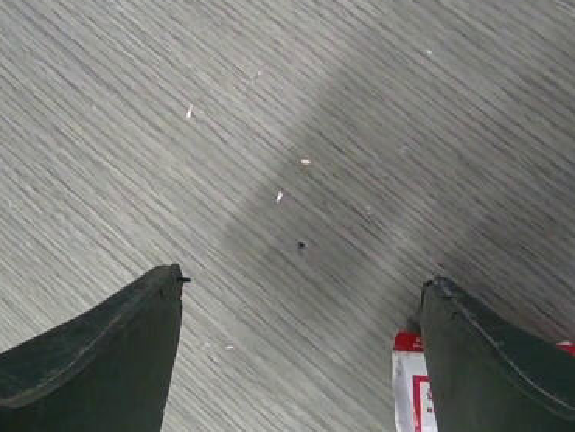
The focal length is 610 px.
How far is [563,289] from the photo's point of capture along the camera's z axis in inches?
5.52

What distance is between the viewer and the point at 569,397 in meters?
0.073

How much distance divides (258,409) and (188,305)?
0.123 feet

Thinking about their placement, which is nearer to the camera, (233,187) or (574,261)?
(574,261)

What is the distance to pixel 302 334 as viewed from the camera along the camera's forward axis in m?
0.171

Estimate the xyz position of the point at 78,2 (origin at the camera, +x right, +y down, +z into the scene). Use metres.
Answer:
(-0.060, -0.061, 0.176)

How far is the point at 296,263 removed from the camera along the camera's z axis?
0.167 meters

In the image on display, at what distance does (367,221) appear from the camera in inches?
6.14

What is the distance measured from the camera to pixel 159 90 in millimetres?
172

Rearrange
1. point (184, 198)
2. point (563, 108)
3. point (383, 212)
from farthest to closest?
point (184, 198) → point (383, 212) → point (563, 108)

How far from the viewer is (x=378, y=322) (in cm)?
16.1

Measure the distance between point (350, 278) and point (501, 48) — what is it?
0.224ft

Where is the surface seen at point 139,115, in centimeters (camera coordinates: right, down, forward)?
(-4.3, -2.9, 17.7)

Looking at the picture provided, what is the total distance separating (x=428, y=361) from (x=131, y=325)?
0.069m

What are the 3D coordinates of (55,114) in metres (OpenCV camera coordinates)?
(-0.071, -0.031, 0.189)

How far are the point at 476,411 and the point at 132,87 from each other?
0.127 meters

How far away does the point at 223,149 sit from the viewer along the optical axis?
168 millimetres

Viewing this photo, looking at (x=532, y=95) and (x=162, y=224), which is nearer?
(x=532, y=95)

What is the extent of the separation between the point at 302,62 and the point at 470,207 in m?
0.055

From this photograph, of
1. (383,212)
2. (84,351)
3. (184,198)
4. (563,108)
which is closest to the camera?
(84,351)

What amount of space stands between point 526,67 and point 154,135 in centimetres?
10.1

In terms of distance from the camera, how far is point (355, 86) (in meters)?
0.150

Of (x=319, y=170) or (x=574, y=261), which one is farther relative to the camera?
(x=319, y=170)
